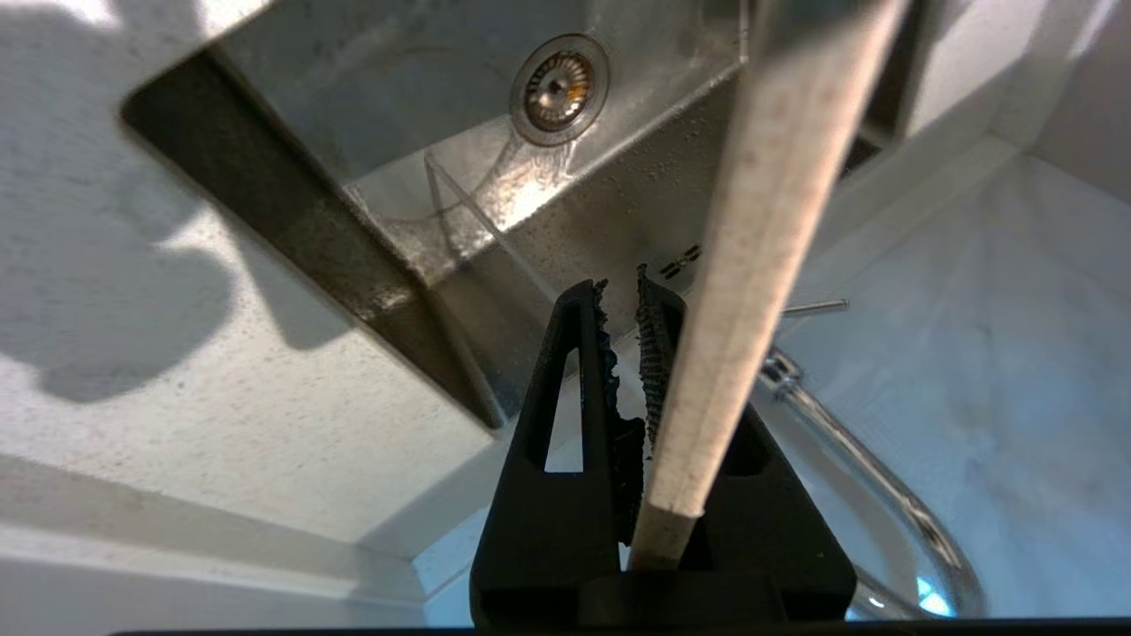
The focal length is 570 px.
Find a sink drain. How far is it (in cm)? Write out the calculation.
Position in the image: (559, 89)
Opposite edges: (533, 143), (586, 37)
Apparent size = sqrt((586 - 533)^2 + (143 - 37)^2) = 119 px
Real size ≈ 11.3 cm
Depth = focal length * real size / apparent size = 570 * 11.3 / 119 = 54.1 cm
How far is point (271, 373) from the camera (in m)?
0.326
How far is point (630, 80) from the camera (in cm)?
60.2
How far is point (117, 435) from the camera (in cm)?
28.7
